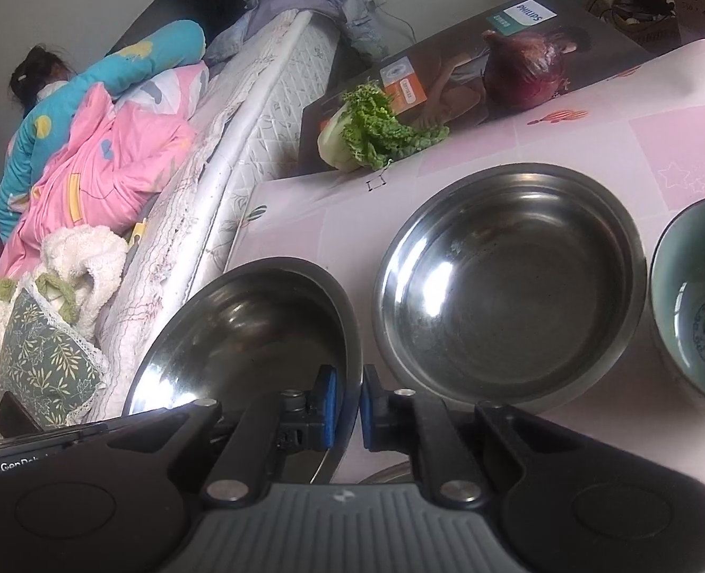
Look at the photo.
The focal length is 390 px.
**For the point at [373, 246] and the point at [610, 427], how much farther from the camera is the first (inches)?**
6.8 in

**Find the depth of the point at [503, 366]. Use inches.**
9.0 in

**what depth is the point at [397, 367] at
Use inches.**
8.8 in

**Using depth, how far is the point at [610, 427] from the point at [373, 246] (inches)?**
9.5 in

**whats closer to the camera the point at [407, 25] or the point at [575, 132]**
The point at [575, 132]

**Camera distance of the point at [356, 67] (inches)?**
55.8 in

